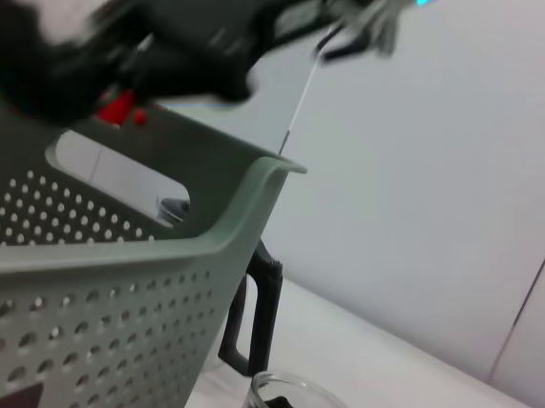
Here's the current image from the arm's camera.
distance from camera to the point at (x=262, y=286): 44.5cm
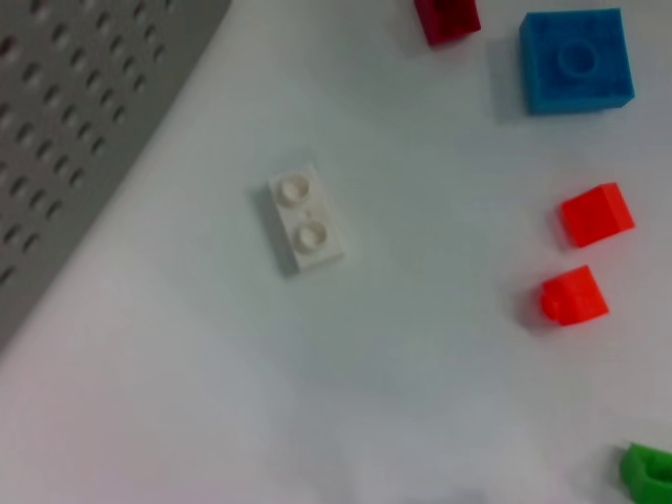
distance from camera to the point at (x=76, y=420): 19.9cm
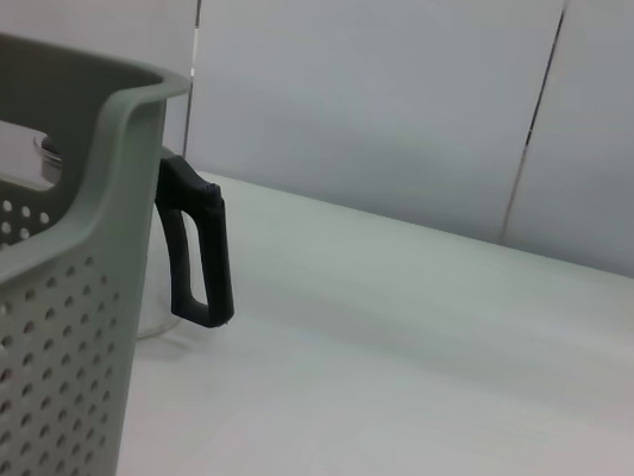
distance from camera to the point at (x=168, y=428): 39.6cm
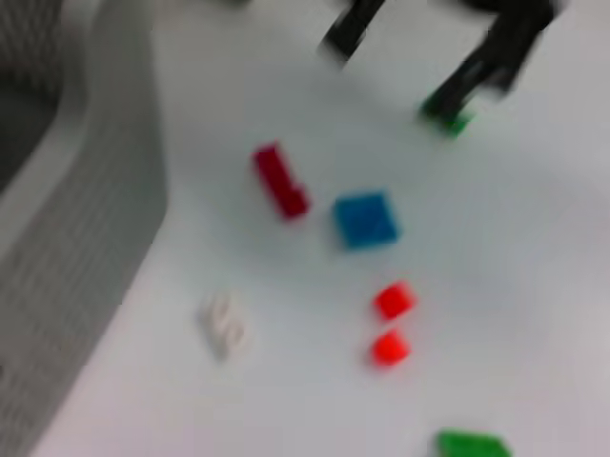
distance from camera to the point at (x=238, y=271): 32.7cm
